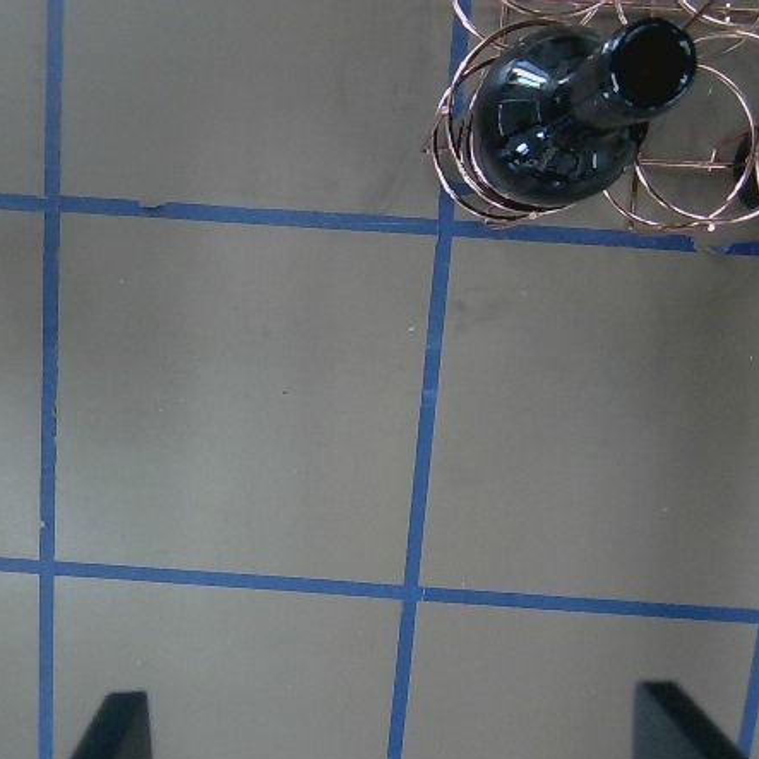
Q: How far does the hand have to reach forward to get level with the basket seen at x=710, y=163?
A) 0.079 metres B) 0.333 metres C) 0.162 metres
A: B
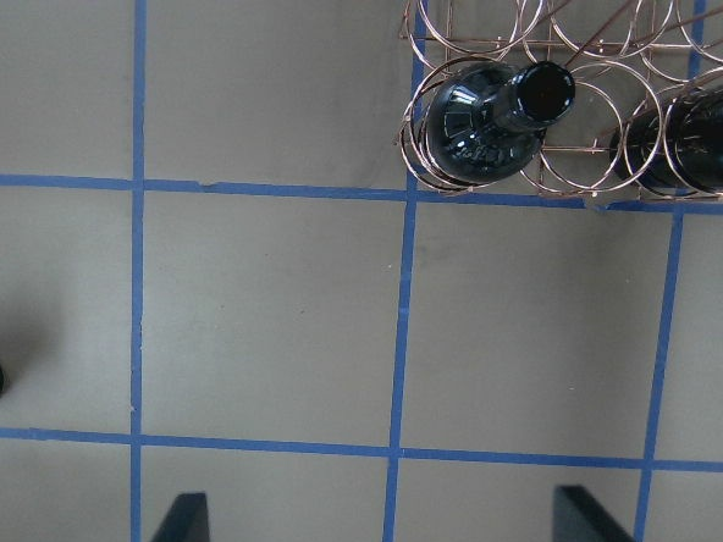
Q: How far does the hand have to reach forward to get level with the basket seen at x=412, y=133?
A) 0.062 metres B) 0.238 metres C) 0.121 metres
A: B
